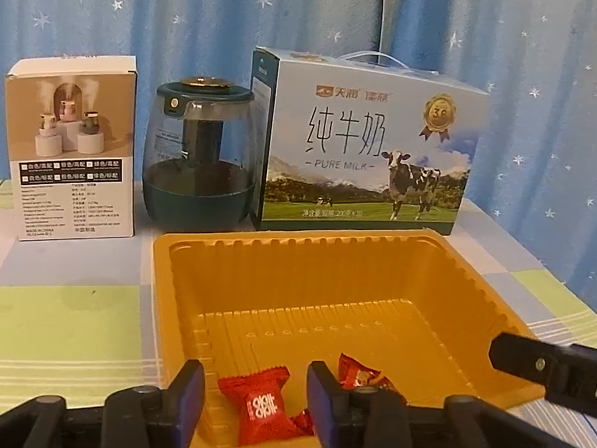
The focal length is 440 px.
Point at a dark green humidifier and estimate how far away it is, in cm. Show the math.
Position in the image: (201, 135)
Opposite edges: (143, 154), (253, 154)
Apparent span = 253 - 143 = 110 px
Real span ≈ 11.8 cm
Distance from the camera = focal length * real span / apparent span = 440 * 11.8 / 110 = 47.2 cm
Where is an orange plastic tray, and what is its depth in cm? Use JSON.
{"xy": [244, 303], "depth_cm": 38.1}
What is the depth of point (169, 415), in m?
0.092
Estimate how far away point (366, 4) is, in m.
0.539
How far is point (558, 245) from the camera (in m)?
0.761
